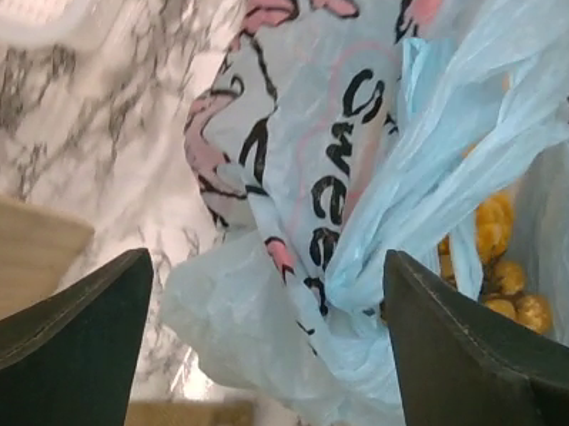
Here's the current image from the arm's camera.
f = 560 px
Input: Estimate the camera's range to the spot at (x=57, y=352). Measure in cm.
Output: 9.2 cm
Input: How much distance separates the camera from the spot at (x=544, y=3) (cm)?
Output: 23.3 cm
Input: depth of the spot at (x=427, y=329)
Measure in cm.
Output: 10.6 cm
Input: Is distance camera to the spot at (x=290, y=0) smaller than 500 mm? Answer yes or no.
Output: Yes
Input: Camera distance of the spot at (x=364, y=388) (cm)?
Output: 25.1 cm
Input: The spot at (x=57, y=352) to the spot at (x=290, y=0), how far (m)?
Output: 0.256 m
